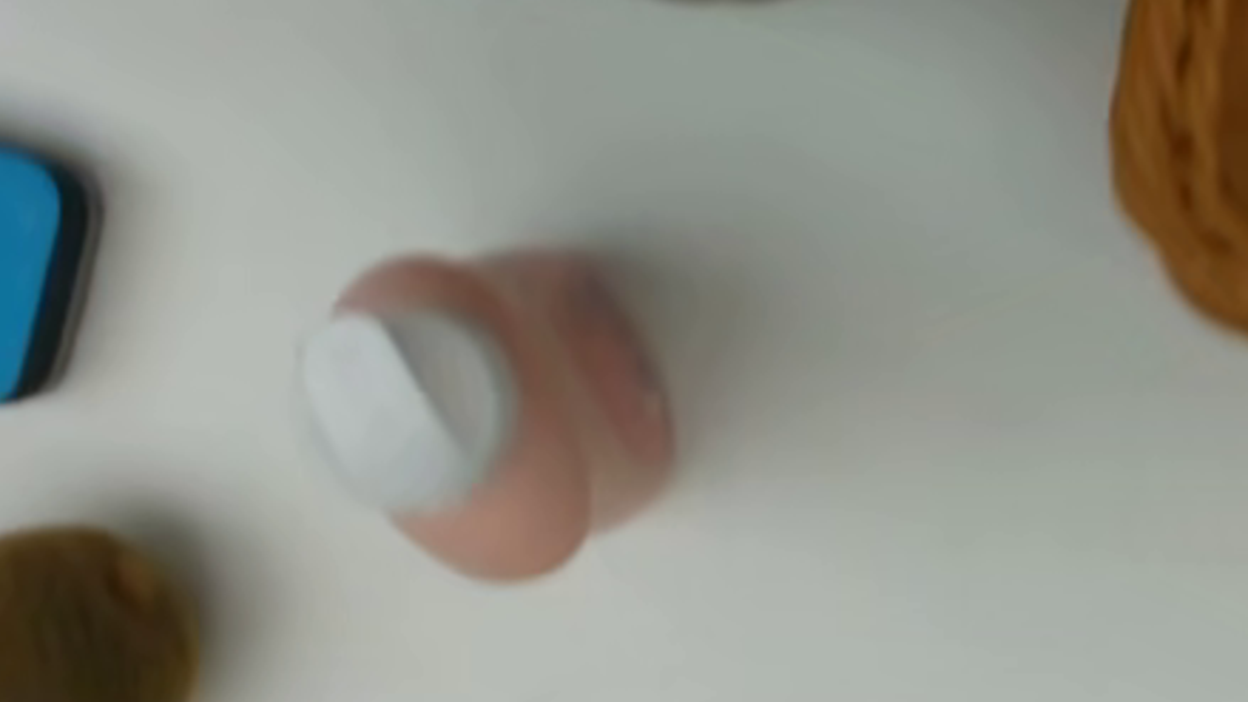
If this photo were flipped vertically, which side would the cap at pixel (399, 399) be on, right or left?

left

If the left and right halves of the photo were swapped, would the cap at pixel (399, 399) end up in the right half?

yes

